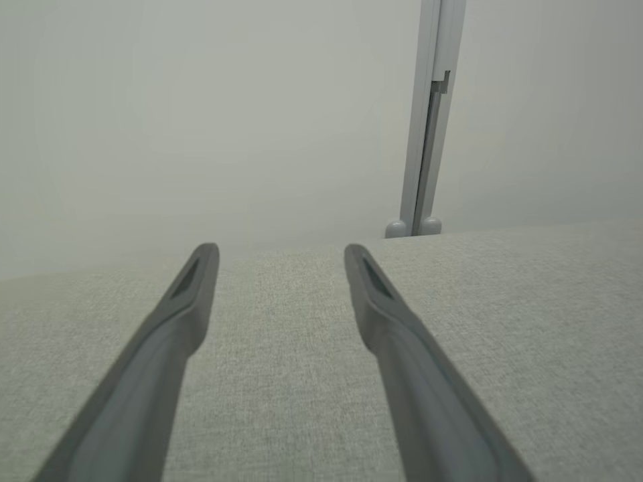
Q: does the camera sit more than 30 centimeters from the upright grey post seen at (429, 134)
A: yep
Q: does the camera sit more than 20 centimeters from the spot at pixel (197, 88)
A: yep
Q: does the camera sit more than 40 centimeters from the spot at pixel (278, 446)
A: nope
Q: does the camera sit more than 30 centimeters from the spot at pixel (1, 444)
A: nope
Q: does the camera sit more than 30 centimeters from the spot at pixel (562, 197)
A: yep
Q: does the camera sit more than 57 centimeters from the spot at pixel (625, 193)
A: yep
